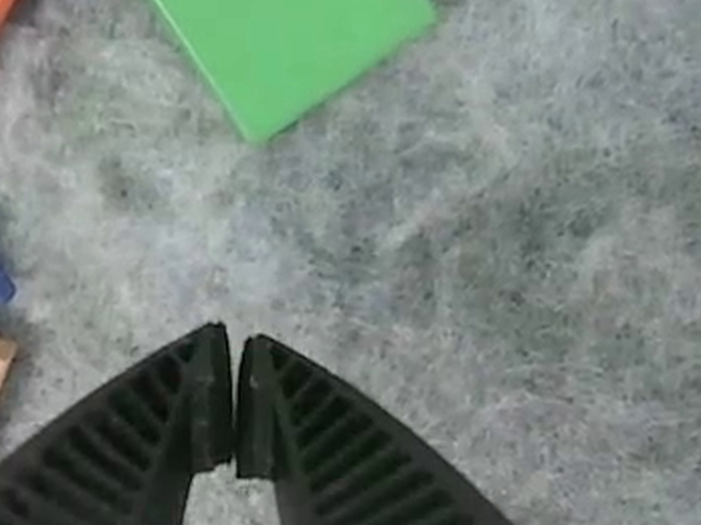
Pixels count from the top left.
Operator: Estimate depth: the point at (x=439, y=410). Use m.
Robot: 0.165 m
Operator: how far the point at (x=83, y=241) from the point at (x=439, y=410)
Use m.
Robot: 0.069 m
Operator: Straight-line distance, the point at (x=237, y=206) to the point at (x=35, y=489) in m?
Robot: 0.067 m
